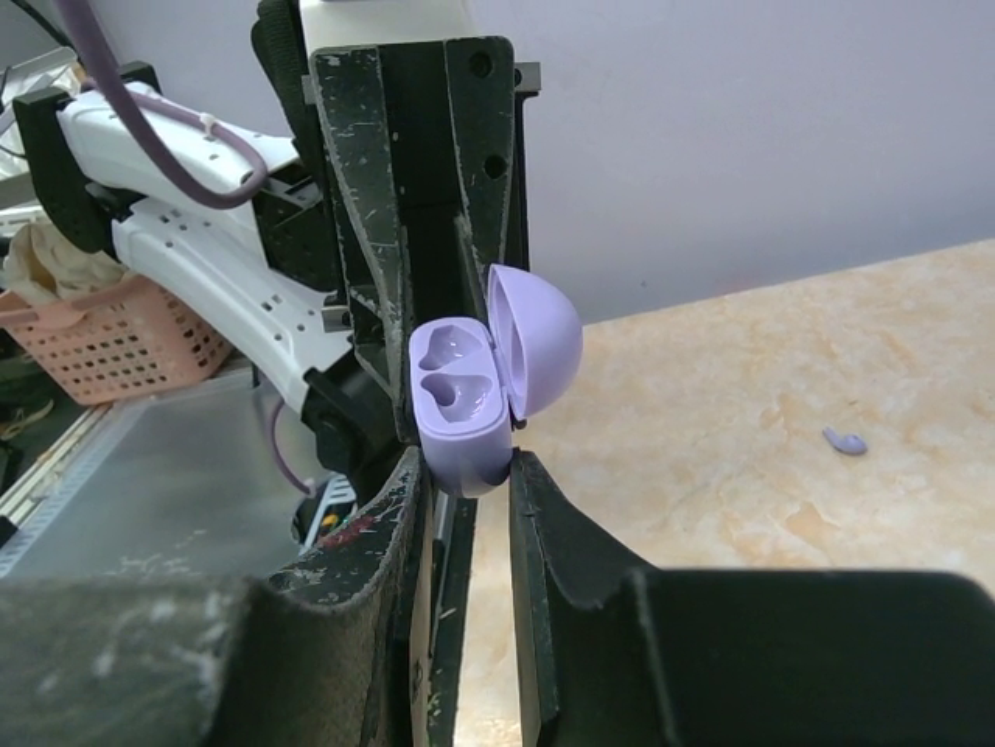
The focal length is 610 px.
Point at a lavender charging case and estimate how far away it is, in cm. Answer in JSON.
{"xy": [478, 374], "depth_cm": 13.8}
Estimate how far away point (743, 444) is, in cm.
48.8
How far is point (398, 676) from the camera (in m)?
0.09
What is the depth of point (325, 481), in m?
0.59
